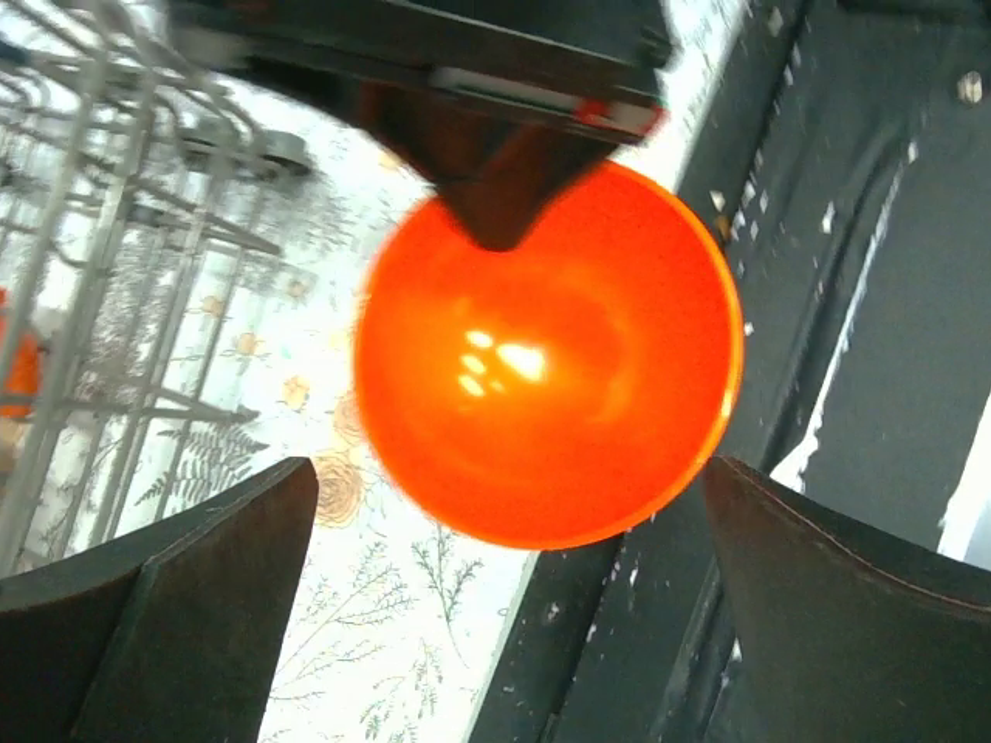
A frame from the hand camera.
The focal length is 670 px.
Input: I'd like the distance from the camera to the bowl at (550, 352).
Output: Somewhere near 22.2 centimetres.
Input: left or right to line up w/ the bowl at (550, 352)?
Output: Easy: right.
